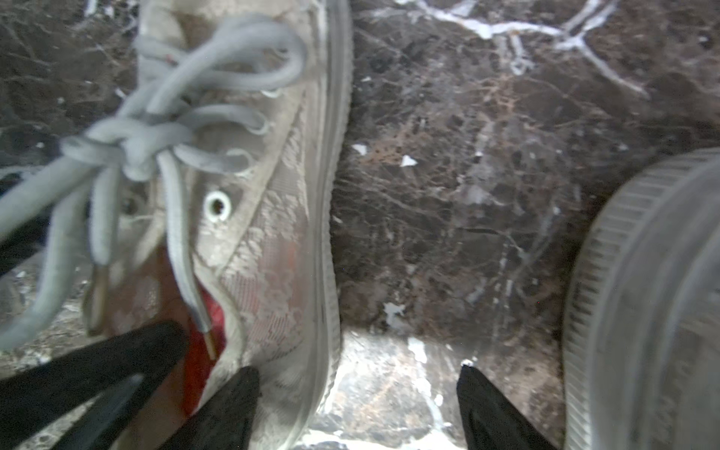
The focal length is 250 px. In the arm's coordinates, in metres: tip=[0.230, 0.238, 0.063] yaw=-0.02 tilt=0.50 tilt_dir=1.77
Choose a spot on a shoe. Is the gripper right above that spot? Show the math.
Shoe: at (256, 186)
Going straight down, the gripper lands at: (367, 326)
Gap right in the image: about -0.040 m
Gap up in the image: about 0.066 m
Image right, in the arm's axes = (cos(yaw), sin(yaw)) = (cos(-0.02), sin(-0.02)) = (1.000, -0.020)
Image up, in the arm's axes = (-sin(yaw), cos(yaw)) = (0.020, 1.000)
Move = gap right * image right + gap up * image up = -0.040 * (1.000, -0.020) + 0.066 * (0.020, 1.000) = (-0.039, 0.067) m
Goal = tip + move = (0.230, 0.238) + (-0.039, 0.067) = (0.191, 0.305) m
Length of the move = sqrt((-0.039)^2 + 0.067^2) = 0.078 m
Lined up (within 0.02 m)? 0.078 >= 0.02, so no
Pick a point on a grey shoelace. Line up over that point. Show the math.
Grey shoelace: at (136, 143)
Going straight down, the gripper lands at: (367, 326)
Gap right in the image: about -0.065 m
Gap up in the image: about 0.075 m
Image right, in the arm's axes = (cos(yaw), sin(yaw)) = (cos(-0.02), sin(-0.02)) = (1.000, -0.020)
Image up, in the arm's axes = (-sin(yaw), cos(yaw)) = (0.020, 1.000)
Move = gap right * image right + gap up * image up = -0.065 * (1.000, -0.020) + 0.075 * (0.020, 1.000) = (-0.064, 0.076) m
Goal = tip + move = (0.230, 0.238) + (-0.064, 0.076) = (0.166, 0.314) m
Length of the move = sqrt((-0.064)^2 + 0.076^2) = 0.099 m
Lined up already (within 0.02 m)? 0.099 >= 0.02, so no
